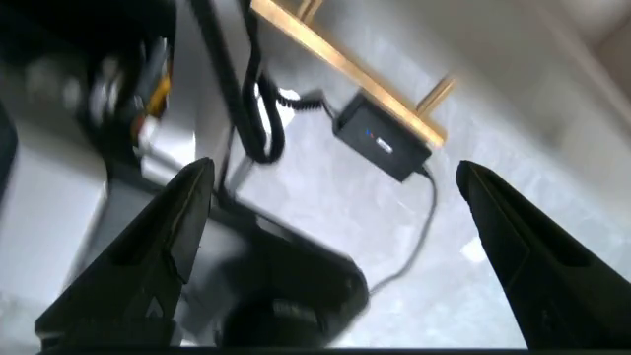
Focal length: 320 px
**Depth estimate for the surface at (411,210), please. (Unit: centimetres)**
80.4 centimetres from the camera.

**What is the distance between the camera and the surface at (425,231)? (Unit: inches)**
Roughly 32.8 inches from the viewpoint.

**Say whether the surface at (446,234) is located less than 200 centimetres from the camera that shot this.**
yes

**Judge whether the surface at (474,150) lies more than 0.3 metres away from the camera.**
yes

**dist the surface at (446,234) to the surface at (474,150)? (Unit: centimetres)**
My estimate is 26.6 centimetres.

